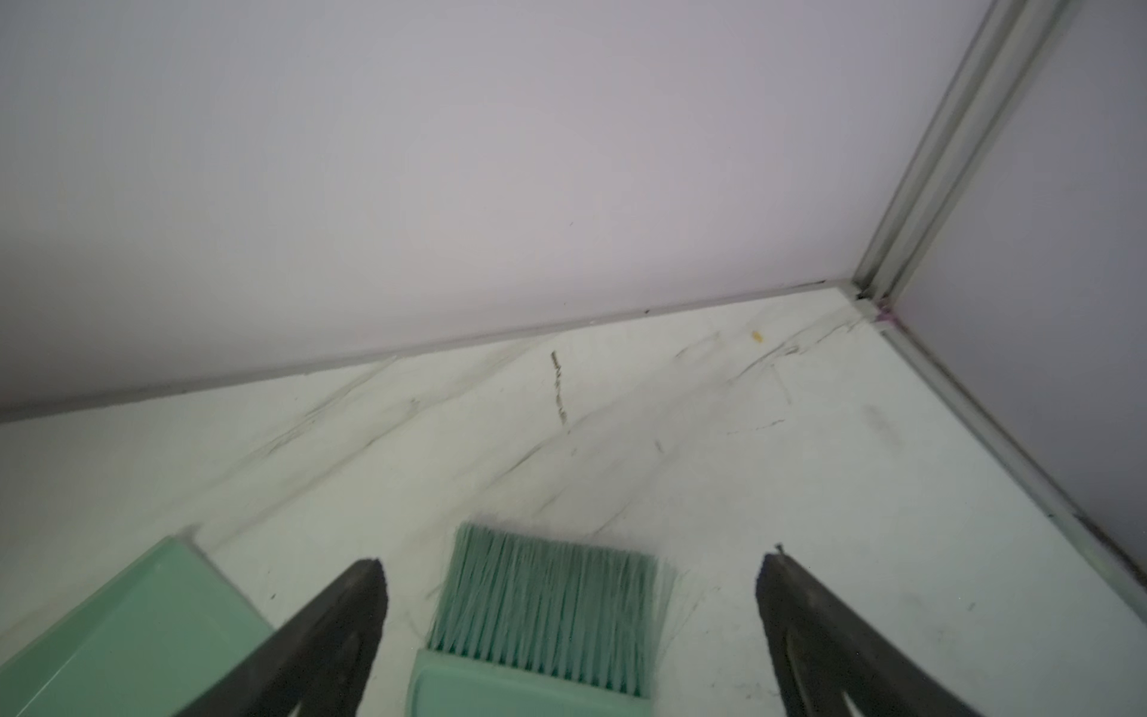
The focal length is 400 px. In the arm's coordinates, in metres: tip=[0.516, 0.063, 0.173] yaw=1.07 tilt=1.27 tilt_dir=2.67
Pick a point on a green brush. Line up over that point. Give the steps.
Green brush: pixel (545, 608)
Spot straight below the gripper: (590, 689)
Gap right in the image ≈ -0.023 m
Gap up in the image ≈ 0.034 m
Image right, in the arm's axes = (cos(yaw), sin(yaw)) = (cos(1.07), sin(1.07)) = (0.480, 0.877)
Image up, in the arm's axes = (-sin(yaw), cos(yaw)) = (-0.877, 0.480)
Move = gap right × image right + gap up × image up = -0.023 × (0.480, 0.877) + 0.034 × (-0.877, 0.480) = (-0.041, -0.004) m
New position = tip + move = (0.516, 0.063) + (-0.041, -0.004) = (0.475, 0.059) m
Distance to move = √((-0.041)² + (-0.004)²) = 0.041 m
Lined up before moving (within 0.02 m)? 0.041 ≥ 0.02, so no
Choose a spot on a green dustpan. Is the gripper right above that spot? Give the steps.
Green dustpan: pixel (136, 626)
Spot straight below the gripper: (590, 689)
Gap right in the image ≈ -0.260 m
Gap up in the image ≈ 0.031 m
Image right, in the arm's axes = (cos(yaw), sin(yaw)) = (cos(1.07), sin(1.07)) = (0.480, 0.877)
Image up, in the arm's axes = (-sin(yaw), cos(yaw)) = (-0.877, 0.480)
Move = gap right × image right + gap up × image up = -0.260 × (0.480, 0.877) + 0.031 × (-0.877, 0.480) = (-0.152, -0.213) m
New position = tip + move = (0.516, 0.063) + (-0.152, -0.213) = (0.364, -0.150) m
Distance to move = √((-0.152)² + (-0.213)²) = 0.262 m
Lined up (within 0.02 m)? 0.262 ≥ 0.02, so no
